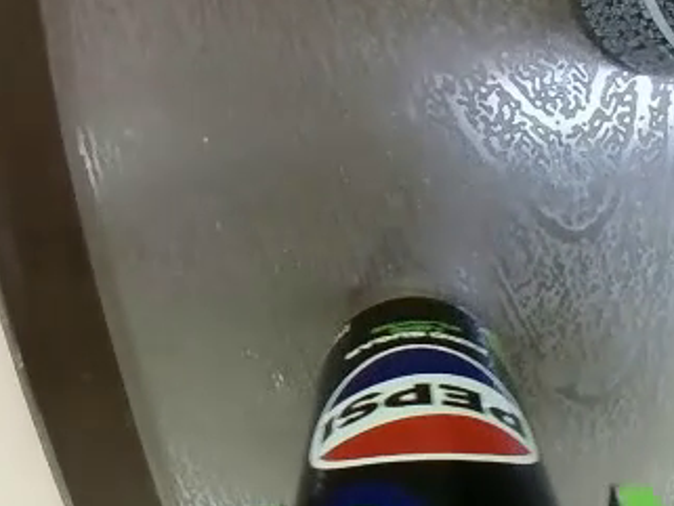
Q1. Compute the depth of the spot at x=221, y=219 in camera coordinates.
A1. 20.0cm.

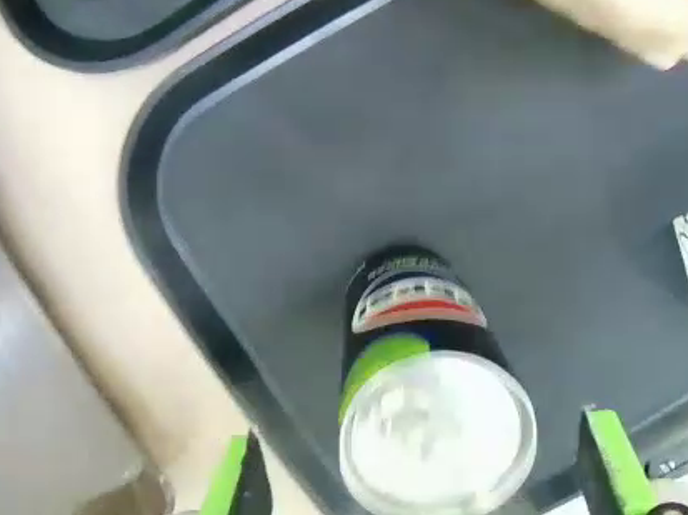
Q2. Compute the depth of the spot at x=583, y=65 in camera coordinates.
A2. 23.1cm.

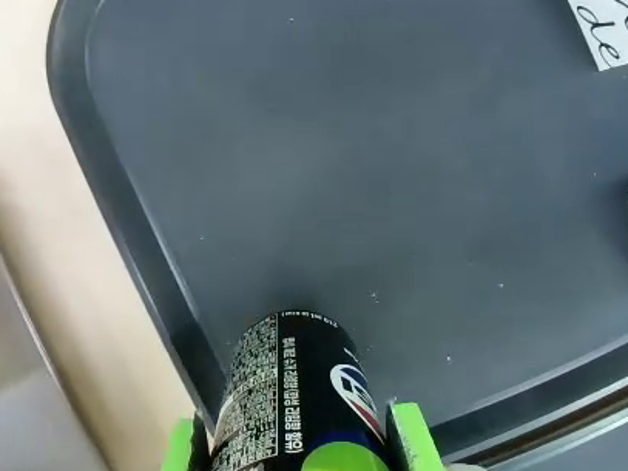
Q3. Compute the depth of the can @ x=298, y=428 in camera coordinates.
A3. 11.5cm.

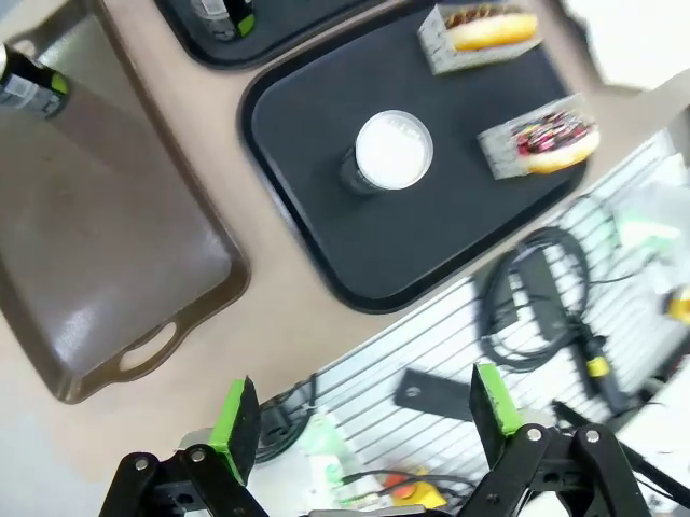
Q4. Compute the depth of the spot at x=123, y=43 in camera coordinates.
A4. 30.4cm.

